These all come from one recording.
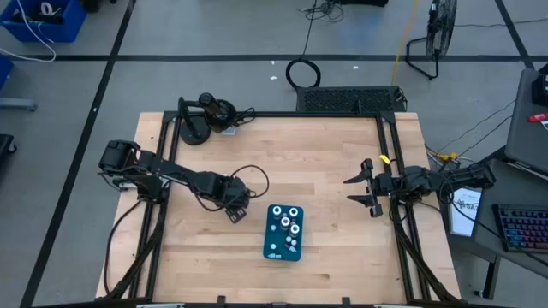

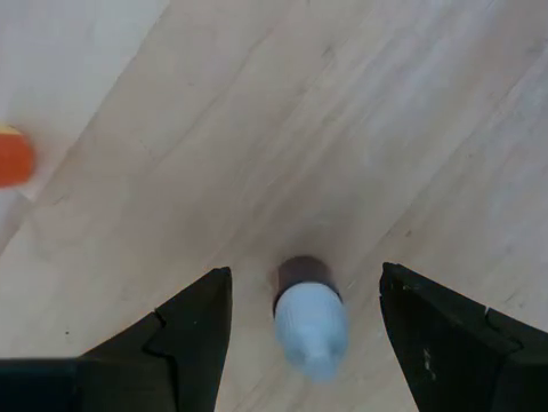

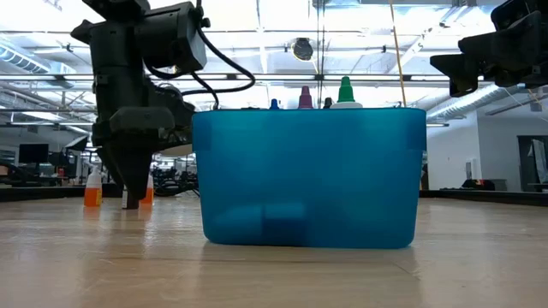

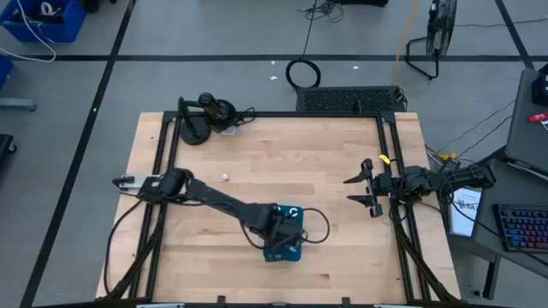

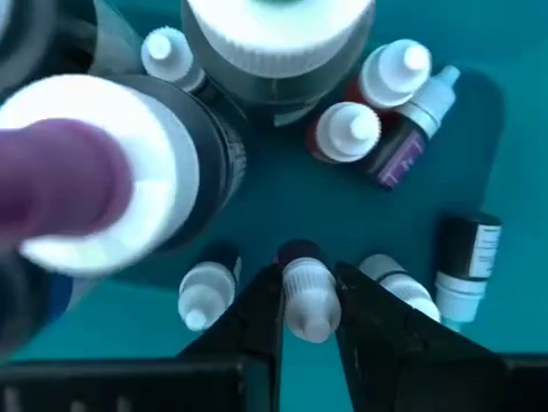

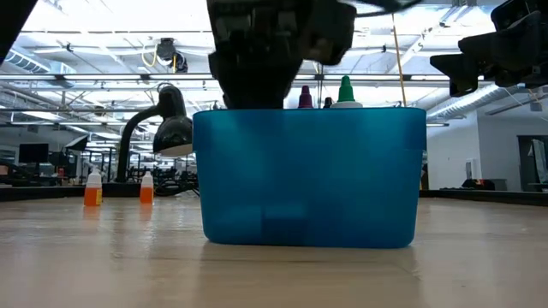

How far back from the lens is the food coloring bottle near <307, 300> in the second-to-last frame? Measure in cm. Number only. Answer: 8.7
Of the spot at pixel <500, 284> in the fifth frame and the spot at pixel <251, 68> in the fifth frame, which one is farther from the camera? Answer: spot at pixel <500, 284> in the fifth frame
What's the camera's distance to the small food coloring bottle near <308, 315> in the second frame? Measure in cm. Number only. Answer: 8.7
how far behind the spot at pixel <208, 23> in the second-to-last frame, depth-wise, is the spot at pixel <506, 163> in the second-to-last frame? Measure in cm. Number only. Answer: 7.8
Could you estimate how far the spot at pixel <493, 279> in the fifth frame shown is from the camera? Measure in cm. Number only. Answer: 14.4
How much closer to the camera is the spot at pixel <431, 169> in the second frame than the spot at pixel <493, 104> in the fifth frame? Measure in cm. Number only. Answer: 2.0
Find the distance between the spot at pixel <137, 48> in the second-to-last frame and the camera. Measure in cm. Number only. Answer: 10.8
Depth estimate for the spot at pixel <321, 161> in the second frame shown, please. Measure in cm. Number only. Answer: 11.2
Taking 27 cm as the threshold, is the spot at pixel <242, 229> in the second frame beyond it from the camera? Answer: no
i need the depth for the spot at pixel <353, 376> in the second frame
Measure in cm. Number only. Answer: 12.5
